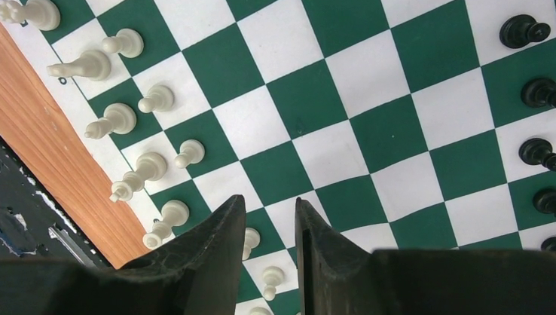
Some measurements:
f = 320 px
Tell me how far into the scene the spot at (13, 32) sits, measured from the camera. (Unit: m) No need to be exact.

0.20

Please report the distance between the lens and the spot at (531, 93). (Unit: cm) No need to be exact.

17

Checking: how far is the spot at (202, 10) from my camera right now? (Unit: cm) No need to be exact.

18

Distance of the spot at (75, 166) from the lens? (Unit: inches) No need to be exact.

9

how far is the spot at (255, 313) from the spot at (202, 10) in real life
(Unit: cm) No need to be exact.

22

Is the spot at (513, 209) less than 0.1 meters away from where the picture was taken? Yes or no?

No.

